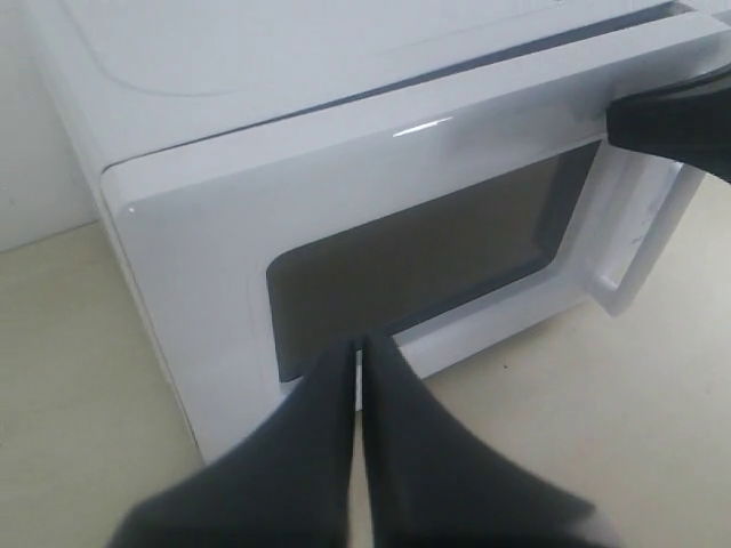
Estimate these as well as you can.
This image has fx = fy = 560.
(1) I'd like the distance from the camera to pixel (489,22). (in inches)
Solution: approx. 12.6 inches
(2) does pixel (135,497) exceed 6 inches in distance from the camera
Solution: yes
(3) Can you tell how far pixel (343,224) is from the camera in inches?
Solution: approx. 10.7 inches
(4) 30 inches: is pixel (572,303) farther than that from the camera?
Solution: no
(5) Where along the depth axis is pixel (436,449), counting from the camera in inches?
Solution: approx. 2.7 inches
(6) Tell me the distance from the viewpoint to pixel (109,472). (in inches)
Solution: approx. 15.9 inches
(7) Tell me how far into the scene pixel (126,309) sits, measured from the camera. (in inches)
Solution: approx. 20.1 inches
